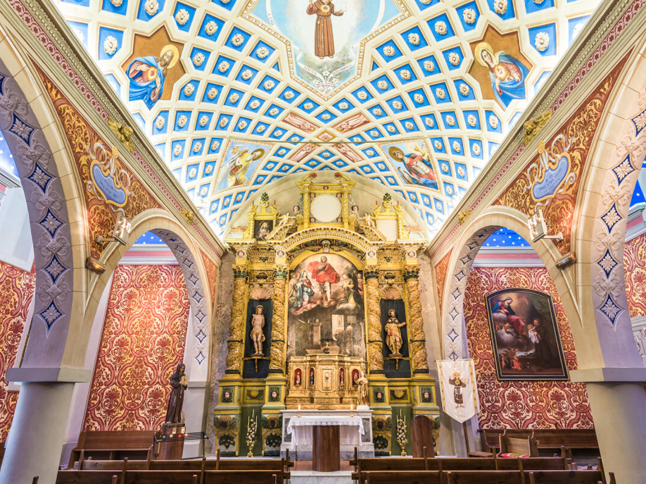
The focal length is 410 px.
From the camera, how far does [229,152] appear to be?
12455 mm

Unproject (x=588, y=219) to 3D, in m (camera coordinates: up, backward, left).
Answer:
(0.34, -6.23, -4.09)

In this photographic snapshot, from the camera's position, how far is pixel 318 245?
14.9 meters

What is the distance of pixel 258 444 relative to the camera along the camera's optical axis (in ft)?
40.6

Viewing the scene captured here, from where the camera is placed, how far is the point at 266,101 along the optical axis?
11253 mm

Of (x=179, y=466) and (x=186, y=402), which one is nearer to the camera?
(x=179, y=466)

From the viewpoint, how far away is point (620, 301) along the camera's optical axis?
6.15 m

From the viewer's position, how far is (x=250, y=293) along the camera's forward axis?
47.3ft

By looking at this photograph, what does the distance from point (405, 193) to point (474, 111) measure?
5.75 meters

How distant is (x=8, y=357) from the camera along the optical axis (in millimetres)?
9828

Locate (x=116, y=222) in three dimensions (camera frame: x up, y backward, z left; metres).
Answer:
(0.34, -7.26, 3.64)

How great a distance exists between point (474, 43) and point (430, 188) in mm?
5716

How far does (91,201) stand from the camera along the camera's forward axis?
678cm

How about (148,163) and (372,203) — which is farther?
(372,203)

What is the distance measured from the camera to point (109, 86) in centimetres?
717

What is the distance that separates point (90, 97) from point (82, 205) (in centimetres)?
190

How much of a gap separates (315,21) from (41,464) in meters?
9.39

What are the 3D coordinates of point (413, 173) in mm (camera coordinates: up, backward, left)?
(2307, -13685, -3052)

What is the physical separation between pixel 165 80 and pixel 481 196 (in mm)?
7891

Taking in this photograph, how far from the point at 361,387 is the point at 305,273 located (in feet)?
14.1

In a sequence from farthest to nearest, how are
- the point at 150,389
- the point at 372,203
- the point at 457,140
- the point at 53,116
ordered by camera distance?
1. the point at 372,203
2. the point at 150,389
3. the point at 457,140
4. the point at 53,116

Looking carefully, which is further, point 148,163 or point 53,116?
point 148,163

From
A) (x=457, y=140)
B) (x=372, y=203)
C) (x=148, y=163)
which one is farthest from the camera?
(x=372, y=203)
